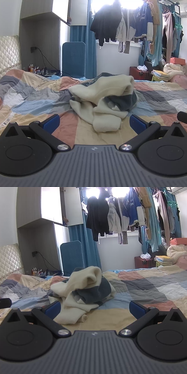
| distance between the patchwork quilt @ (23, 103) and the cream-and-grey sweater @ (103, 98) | 0.53 m |
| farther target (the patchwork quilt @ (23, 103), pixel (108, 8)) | pixel (108, 8) |
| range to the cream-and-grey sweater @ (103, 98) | 0.54 m |
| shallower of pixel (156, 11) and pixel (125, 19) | pixel (156, 11) |
